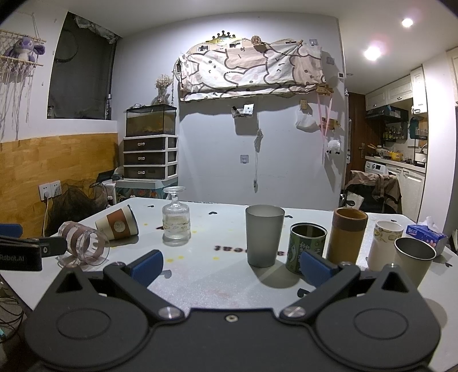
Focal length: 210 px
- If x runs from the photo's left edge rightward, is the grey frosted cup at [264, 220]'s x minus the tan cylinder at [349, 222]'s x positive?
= no
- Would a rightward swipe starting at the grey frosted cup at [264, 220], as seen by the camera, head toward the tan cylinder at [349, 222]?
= yes
